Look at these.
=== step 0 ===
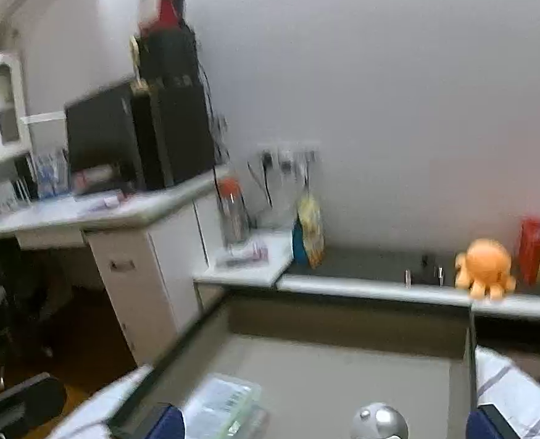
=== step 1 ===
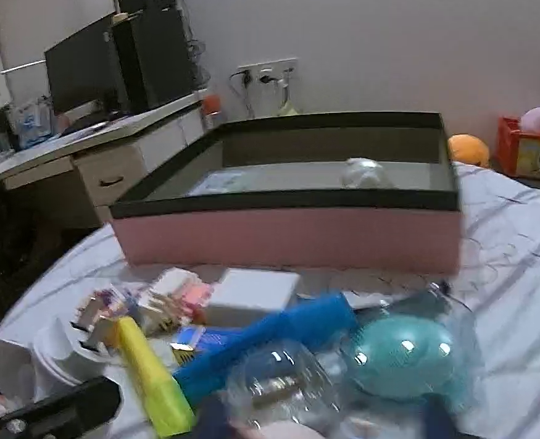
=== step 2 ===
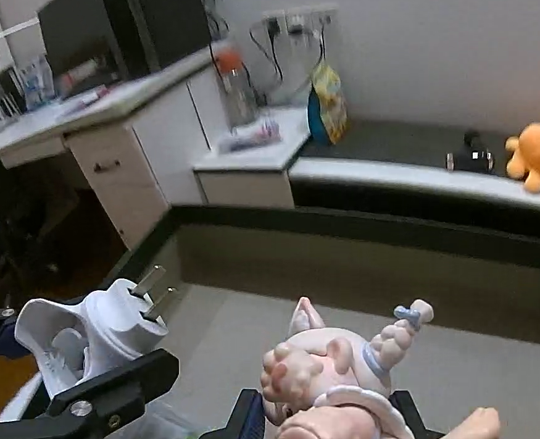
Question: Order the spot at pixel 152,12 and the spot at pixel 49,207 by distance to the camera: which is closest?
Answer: Comparing the spot at pixel 152,12 with the spot at pixel 49,207, the nearer to the camera is the spot at pixel 152,12.

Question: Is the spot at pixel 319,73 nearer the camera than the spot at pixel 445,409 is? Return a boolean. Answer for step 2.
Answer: False

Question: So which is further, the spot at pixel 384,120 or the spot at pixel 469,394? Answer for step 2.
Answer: Depth comparison of the spot at pixel 384,120 and the spot at pixel 469,394: the farther is the spot at pixel 384,120.

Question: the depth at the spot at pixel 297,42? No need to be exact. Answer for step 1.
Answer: In camera coordinates, the spot at pixel 297,42 has a depth of 4 ft.

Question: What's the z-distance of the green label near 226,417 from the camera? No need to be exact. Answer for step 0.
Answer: The estimated depth of the green label near 226,417 from the camera is 1 ft.

